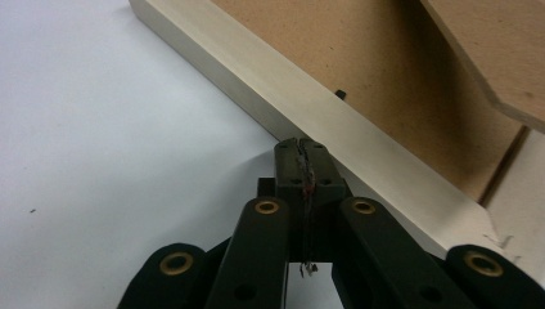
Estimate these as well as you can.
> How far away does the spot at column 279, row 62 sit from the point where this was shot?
I'd estimate 137 mm.
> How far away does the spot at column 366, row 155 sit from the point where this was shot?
I'd estimate 109 mm.
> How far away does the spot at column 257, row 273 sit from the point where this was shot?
I'd estimate 52 mm.
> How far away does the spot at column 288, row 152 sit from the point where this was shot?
I'd estimate 95 mm.
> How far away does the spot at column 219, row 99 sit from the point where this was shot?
I'd estimate 133 mm.
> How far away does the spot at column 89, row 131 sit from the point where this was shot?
I'd estimate 118 mm.
